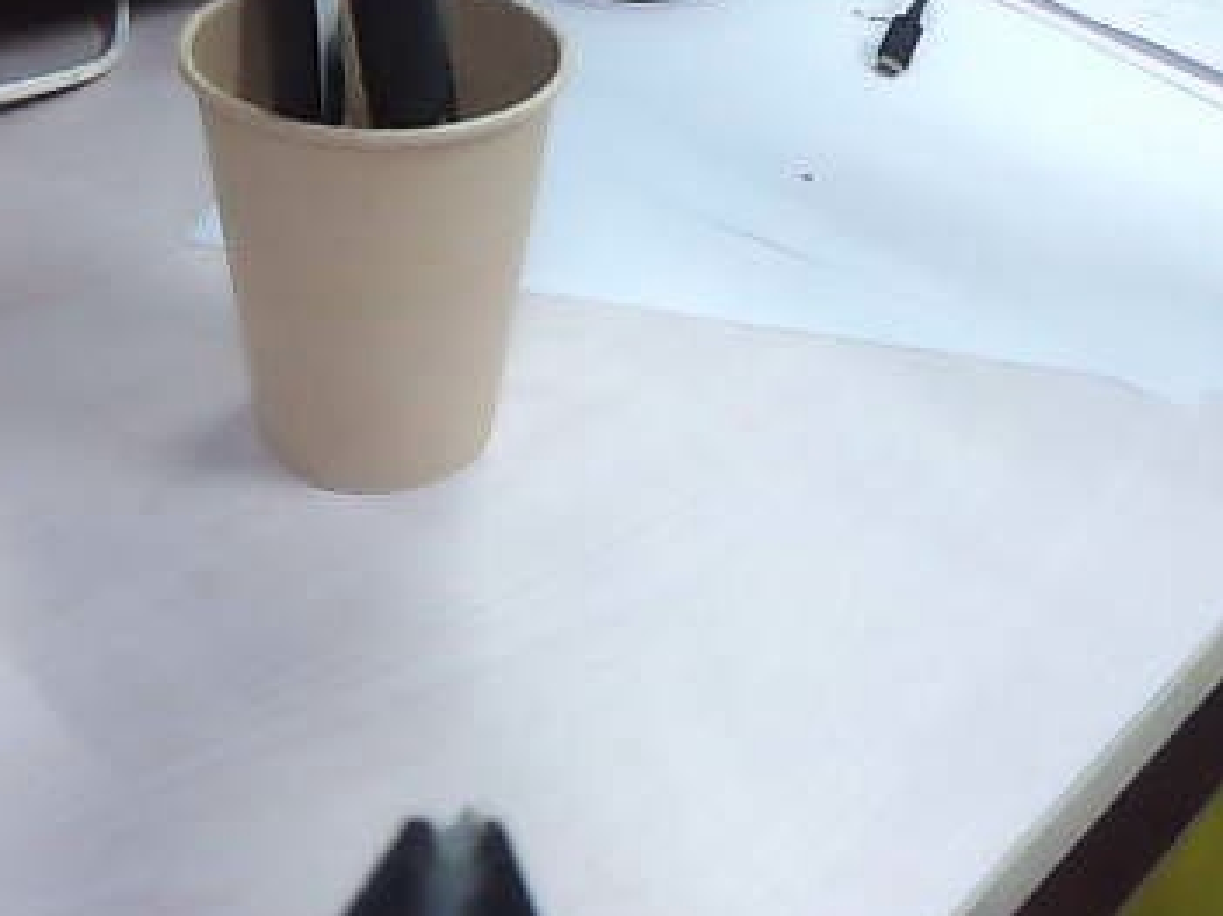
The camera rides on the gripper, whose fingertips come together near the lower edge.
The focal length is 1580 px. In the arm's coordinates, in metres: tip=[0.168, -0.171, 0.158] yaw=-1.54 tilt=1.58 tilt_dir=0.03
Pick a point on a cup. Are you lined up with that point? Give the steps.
Cup: pixel (374, 242)
Spot straight below the gripper: below the picture
Offset right in the picture ≈ -0.033 m
Offset up in the picture ≈ 0.194 m
Picture right, in the arm's axes = (cos(yaw), sin(yaw)) = (cos(-1.54), sin(-1.54)) = (0.031, -1.000)
Picture up, in the arm's axes = (-sin(yaw), cos(yaw)) = (1.000, 0.031)
Move = offset right × picture right + offset up × picture up = -0.033 × (0.031, -1.000) + 0.194 × (1.000, 0.031) = (0.193, 0.039) m
New position = tip + move = (0.168, -0.171) + (0.193, 0.039) = (0.361, -0.132) m
Length of the move = √(0.193² + 0.039²) = 0.197 m
Lined up (within 0.02 m)? 0.197 ≥ 0.02, so no
